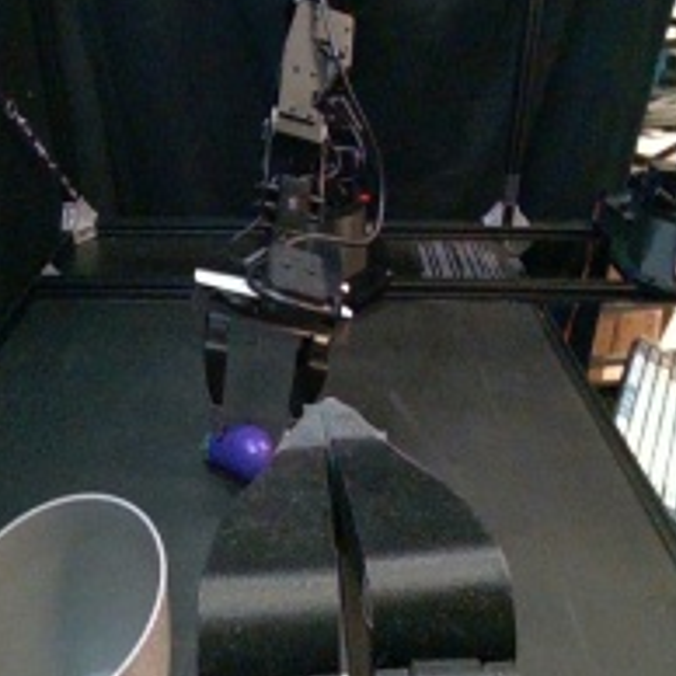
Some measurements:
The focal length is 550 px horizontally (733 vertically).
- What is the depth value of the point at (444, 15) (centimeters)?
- 93.2cm
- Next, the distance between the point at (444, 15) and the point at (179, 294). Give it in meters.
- 0.571m
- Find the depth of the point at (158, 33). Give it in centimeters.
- 93.1cm
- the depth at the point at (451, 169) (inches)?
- 40.7in
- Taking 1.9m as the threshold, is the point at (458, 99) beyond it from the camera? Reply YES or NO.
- NO
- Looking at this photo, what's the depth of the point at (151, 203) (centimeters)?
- 104.9cm
